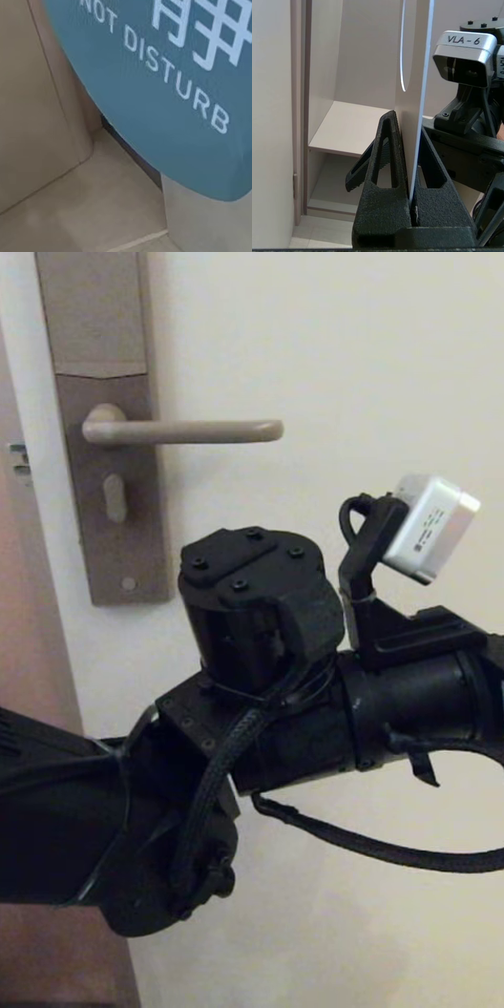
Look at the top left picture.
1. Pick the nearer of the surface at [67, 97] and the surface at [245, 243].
the surface at [245, 243]
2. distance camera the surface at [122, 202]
104 centimetres
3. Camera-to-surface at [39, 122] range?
101 centimetres
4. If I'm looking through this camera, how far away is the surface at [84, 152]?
112 centimetres
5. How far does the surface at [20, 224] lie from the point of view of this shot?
104 centimetres
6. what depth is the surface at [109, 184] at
107 centimetres
